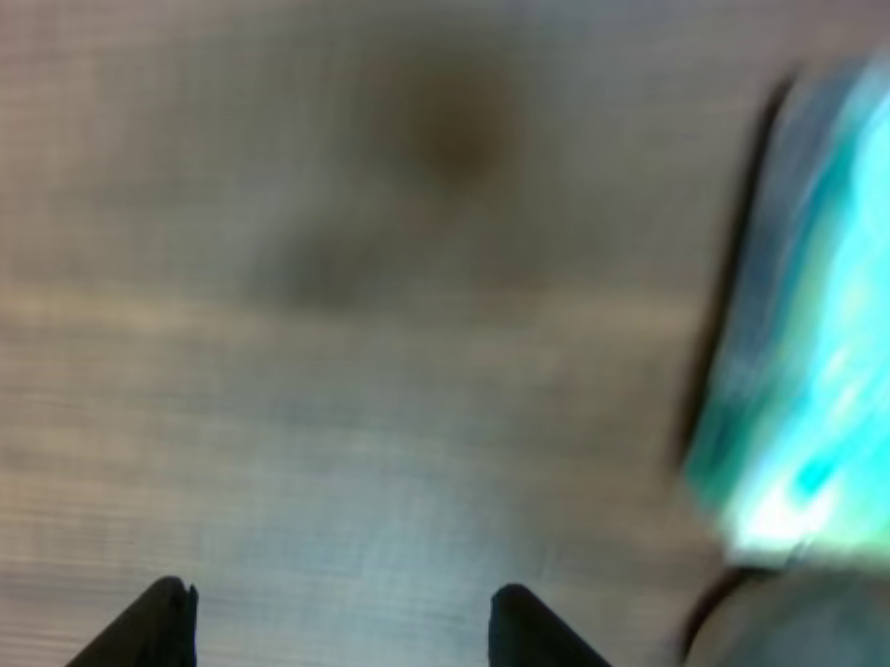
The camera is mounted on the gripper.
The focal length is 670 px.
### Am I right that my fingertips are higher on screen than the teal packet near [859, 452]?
no

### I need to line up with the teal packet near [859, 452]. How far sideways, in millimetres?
83 mm right

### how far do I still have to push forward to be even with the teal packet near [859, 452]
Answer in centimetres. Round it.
about 2 cm

